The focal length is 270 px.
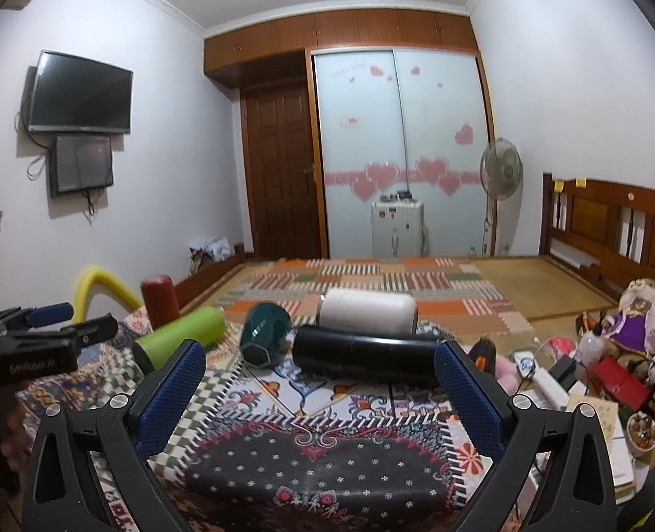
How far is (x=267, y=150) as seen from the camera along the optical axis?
2.713 metres

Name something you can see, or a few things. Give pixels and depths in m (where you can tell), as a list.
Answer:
- bed mat (371, 280): 1.182 m
- black cup (364, 360): 0.298 m
- green cup (180, 335)

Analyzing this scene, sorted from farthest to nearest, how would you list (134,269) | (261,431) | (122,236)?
(134,269)
(122,236)
(261,431)

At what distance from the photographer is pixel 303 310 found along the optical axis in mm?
948

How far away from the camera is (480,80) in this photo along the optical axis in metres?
1.691

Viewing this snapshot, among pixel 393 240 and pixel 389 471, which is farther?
pixel 393 240

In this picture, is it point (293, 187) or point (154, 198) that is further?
point (293, 187)

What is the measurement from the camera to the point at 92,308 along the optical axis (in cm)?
99.6

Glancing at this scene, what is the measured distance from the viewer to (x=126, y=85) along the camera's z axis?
3.305 ft

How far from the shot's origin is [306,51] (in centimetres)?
180.8

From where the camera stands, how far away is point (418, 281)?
1.118 meters

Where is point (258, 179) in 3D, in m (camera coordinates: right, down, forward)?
(-0.746, -0.939, 2.817)

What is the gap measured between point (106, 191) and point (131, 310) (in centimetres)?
69.5

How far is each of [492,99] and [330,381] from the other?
2486mm

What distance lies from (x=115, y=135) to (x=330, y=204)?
1704mm

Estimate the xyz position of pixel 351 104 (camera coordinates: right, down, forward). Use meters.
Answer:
(0.204, -1.314, 1.961)

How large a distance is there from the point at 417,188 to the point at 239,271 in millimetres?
1513

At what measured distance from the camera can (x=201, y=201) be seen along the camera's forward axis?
213.3 cm
